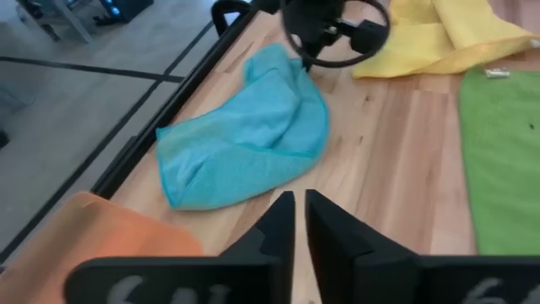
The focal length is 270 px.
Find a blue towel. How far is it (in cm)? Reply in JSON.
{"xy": [233, 152], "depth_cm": 35.5}
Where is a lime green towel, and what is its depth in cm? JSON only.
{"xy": [499, 101], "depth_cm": 34.4}
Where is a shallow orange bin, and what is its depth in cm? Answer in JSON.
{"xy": [94, 229], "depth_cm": 34.2}
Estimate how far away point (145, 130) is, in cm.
43.8
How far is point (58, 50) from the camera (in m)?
2.895
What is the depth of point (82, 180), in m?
1.633
